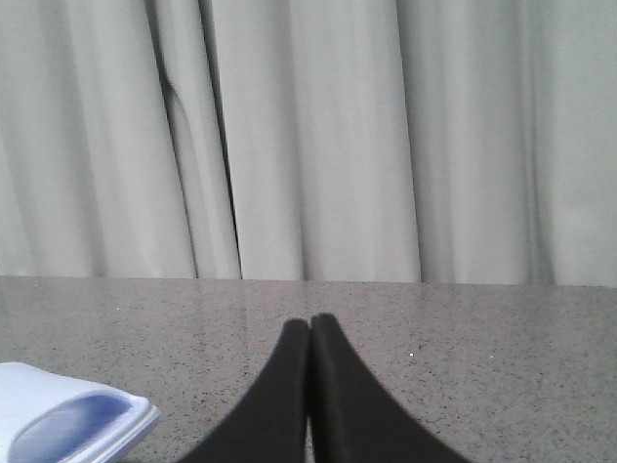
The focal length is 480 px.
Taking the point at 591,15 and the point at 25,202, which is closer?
the point at 591,15

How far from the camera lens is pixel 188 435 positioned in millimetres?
368

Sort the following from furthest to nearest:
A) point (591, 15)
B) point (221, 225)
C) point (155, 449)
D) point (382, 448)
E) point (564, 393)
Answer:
point (221, 225) → point (591, 15) → point (564, 393) → point (155, 449) → point (382, 448)

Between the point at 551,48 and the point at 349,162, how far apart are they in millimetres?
278

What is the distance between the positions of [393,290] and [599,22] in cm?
39.8

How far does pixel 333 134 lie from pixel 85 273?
465mm

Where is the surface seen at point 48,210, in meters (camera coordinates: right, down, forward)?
(-0.414, -0.034, 0.769)

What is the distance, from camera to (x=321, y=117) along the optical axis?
66.5 centimetres

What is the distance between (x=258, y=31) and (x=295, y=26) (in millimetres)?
52

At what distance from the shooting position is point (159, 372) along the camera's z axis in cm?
46.4

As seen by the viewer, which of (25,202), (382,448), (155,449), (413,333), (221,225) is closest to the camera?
(382,448)

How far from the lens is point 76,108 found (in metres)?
0.75

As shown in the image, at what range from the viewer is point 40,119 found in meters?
0.73

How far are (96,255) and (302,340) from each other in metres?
0.78

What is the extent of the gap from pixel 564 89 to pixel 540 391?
372 millimetres

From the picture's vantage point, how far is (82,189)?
0.77m

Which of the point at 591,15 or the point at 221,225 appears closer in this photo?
the point at 591,15

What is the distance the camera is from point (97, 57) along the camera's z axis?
701mm

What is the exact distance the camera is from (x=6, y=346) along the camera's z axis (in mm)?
548

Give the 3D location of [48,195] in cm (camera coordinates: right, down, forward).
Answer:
(-41.1, -5.6, 76.2)

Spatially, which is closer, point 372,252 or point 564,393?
point 564,393

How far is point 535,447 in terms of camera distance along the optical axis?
0.33 metres

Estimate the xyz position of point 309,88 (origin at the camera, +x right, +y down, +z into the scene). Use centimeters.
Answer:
(0.2, -19.8, 65.9)
